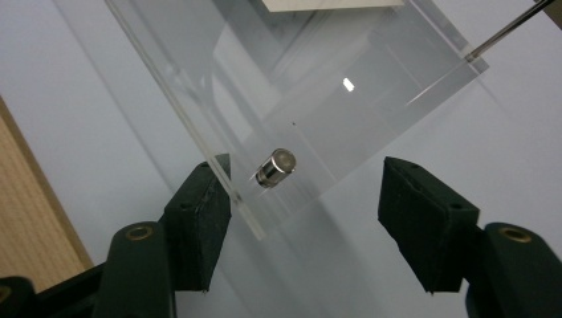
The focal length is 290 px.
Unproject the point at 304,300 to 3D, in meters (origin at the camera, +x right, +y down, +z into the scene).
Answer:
(0.010, 0.059, 0.120)

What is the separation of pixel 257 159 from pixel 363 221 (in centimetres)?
6.0

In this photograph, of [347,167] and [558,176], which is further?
[558,176]

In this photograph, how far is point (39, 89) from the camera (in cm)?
11.5

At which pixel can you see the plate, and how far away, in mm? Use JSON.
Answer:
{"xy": [318, 80], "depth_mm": 167}

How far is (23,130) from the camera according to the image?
0.109 metres

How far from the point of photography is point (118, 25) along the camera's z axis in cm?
13.7

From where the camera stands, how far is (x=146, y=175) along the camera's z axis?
0.118 metres

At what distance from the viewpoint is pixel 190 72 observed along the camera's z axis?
0.476 ft

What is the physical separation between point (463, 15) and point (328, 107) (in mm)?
191

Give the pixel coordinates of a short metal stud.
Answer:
(276, 167)

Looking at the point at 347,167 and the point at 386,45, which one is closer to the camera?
the point at 347,167

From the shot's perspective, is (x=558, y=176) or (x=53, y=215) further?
(x=558, y=176)

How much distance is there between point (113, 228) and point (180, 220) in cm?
5.9

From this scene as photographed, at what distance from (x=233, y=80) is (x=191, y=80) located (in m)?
0.021

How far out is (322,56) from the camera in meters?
0.175

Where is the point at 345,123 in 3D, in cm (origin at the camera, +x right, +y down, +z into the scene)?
(3.6, -1.9, 16.1)

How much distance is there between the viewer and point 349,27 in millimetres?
192

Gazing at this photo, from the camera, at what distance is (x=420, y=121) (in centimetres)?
17.7
